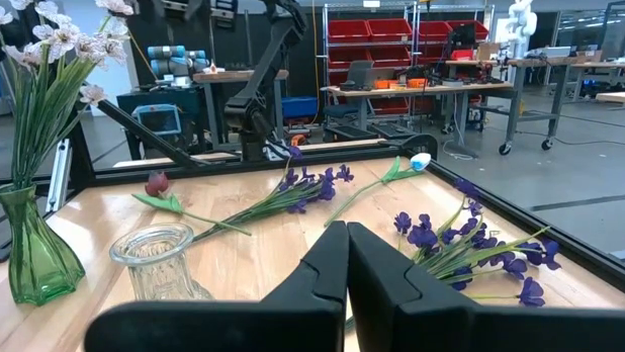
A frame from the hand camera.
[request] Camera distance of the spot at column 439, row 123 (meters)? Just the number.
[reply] 4.00
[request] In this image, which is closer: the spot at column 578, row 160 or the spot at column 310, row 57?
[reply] spot at column 578, row 160
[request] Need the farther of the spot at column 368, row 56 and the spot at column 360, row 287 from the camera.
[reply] spot at column 368, row 56
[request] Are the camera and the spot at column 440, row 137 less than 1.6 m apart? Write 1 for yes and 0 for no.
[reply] 0
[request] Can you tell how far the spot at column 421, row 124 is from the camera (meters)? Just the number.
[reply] 3.97
